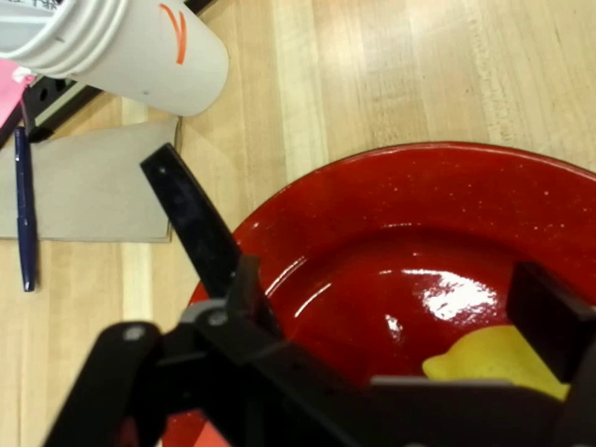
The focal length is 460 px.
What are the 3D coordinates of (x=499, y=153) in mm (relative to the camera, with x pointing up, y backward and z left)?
(27, -176, -78)

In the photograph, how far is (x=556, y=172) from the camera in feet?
0.548

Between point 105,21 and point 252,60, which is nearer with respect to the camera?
point 105,21

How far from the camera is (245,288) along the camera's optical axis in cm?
13.0

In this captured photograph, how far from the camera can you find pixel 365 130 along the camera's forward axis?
9.26 inches

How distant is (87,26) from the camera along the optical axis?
7.83 inches

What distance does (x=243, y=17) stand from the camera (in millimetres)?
287

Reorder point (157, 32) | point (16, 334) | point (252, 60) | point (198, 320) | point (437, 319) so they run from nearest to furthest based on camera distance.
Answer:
point (198, 320), point (437, 319), point (157, 32), point (252, 60), point (16, 334)

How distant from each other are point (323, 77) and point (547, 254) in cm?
14.6

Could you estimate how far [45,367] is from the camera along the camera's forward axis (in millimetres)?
332

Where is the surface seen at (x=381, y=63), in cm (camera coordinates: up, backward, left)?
(8.3, -23.6, -4.3)

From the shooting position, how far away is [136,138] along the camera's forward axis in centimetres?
31.9

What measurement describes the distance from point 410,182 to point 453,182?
0.018 meters

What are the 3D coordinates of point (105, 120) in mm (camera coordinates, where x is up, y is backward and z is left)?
(77, -344, 144)

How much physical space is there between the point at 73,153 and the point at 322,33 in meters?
0.218

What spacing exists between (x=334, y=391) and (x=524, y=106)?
17.0 centimetres

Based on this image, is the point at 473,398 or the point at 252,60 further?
the point at 252,60

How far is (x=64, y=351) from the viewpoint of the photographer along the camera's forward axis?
1.065ft

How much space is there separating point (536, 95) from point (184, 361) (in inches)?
7.13

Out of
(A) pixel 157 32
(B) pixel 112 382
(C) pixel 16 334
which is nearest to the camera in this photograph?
(B) pixel 112 382

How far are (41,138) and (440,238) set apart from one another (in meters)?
0.337

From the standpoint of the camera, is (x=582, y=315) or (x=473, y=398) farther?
(x=582, y=315)

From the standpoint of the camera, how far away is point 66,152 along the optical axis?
35.9cm
